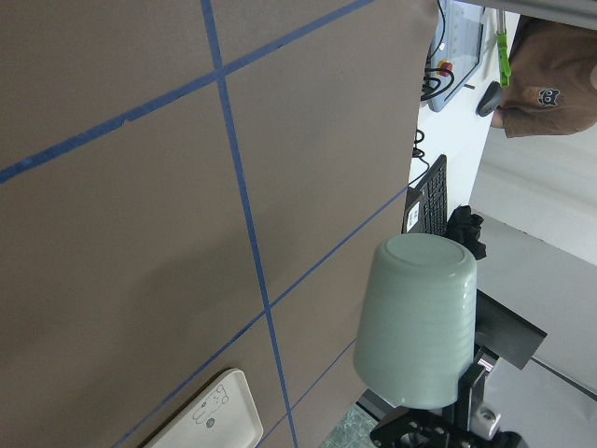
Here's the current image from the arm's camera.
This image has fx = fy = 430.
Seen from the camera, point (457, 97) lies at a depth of 1115 mm.
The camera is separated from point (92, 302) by 430 mm.
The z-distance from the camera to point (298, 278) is 718 mm.
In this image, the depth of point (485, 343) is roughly 1227 mm.
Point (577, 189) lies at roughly 2369 mm from the camera.
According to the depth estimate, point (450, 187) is 1409 mm from the camera.
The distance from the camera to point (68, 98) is 325 mm.
